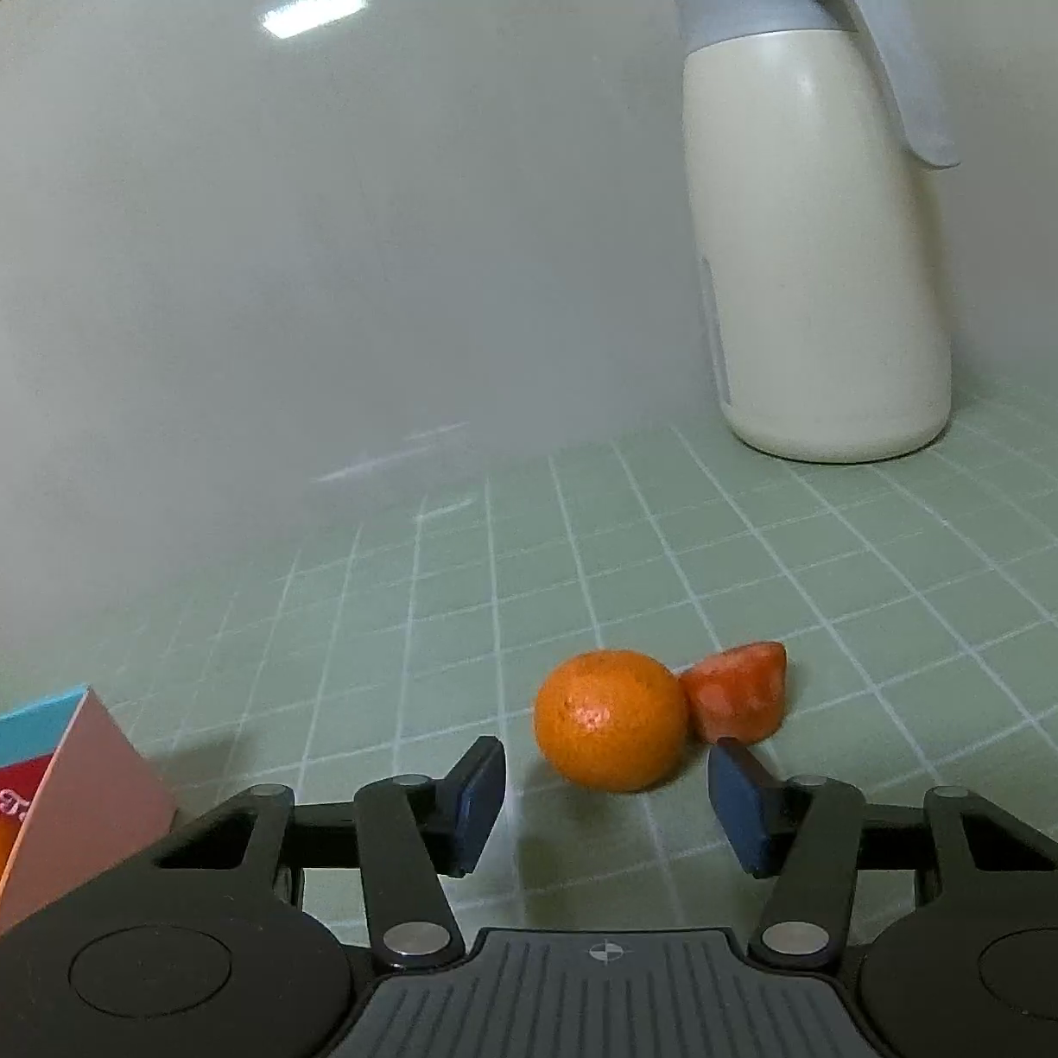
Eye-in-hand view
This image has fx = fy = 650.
the small orange fruit at (609,711) width across = 3.8 centimetres
